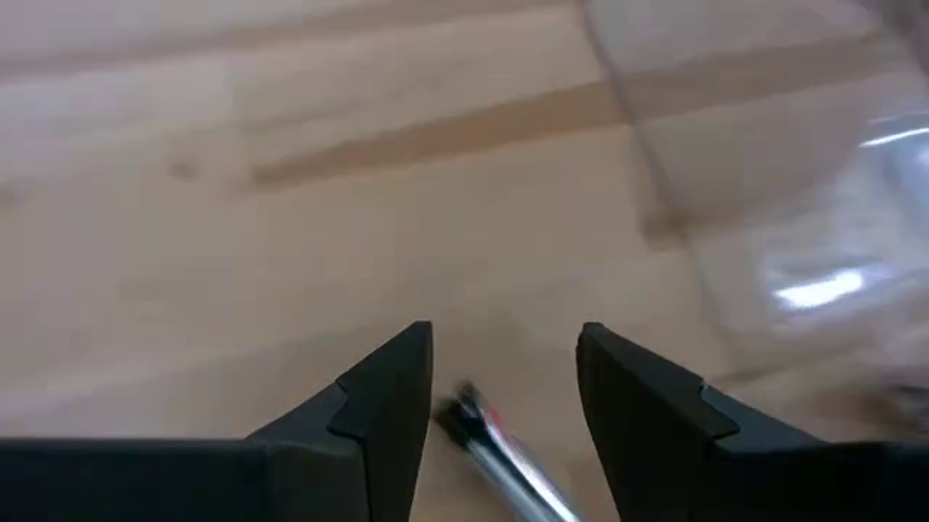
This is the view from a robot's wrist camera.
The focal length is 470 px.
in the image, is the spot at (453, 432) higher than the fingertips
No
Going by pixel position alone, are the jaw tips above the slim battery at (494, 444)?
Yes
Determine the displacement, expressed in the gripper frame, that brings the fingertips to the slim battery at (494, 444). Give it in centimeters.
Left 0.3 centimeters, down 3.7 centimeters, forward 1.1 centimeters
